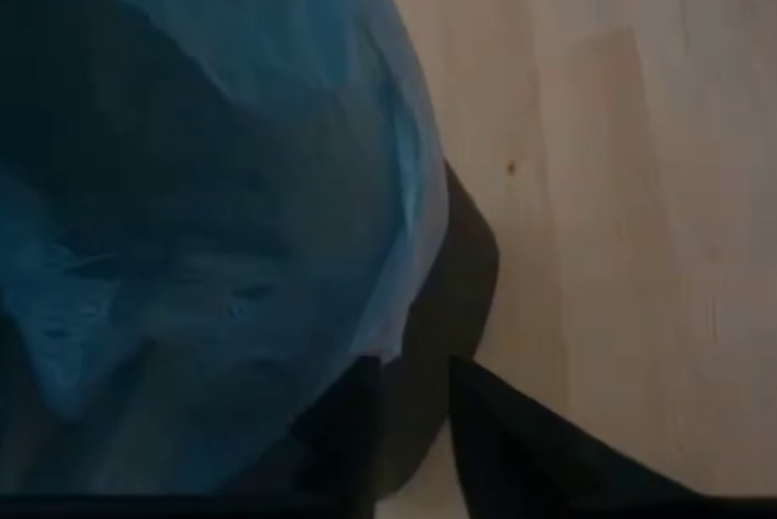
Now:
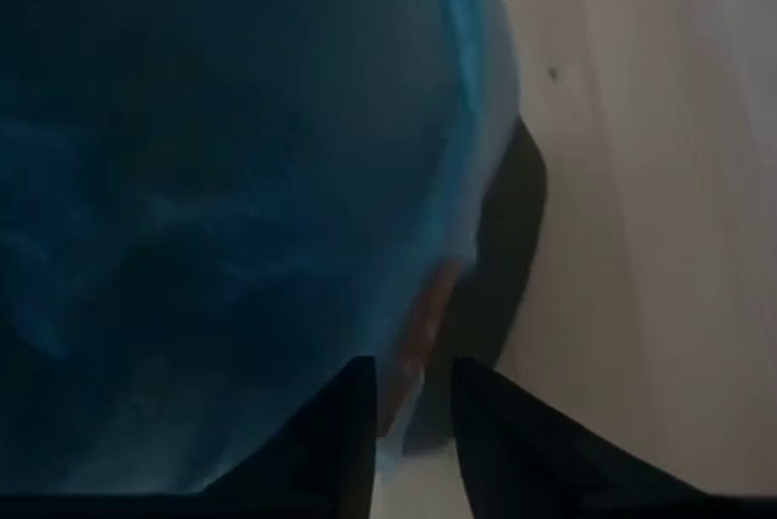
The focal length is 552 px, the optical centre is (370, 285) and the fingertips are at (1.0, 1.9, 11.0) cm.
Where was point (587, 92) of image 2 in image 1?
[539, 182]
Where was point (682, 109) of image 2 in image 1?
[617, 209]
